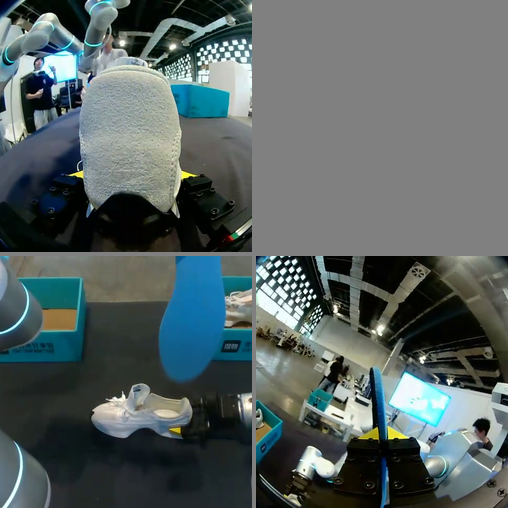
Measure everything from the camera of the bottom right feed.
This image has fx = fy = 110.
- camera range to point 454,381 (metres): 6.4
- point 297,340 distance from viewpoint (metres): 6.2
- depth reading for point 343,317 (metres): 6.7
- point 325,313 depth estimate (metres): 6.7
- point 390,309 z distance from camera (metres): 4.4
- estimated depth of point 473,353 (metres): 3.7
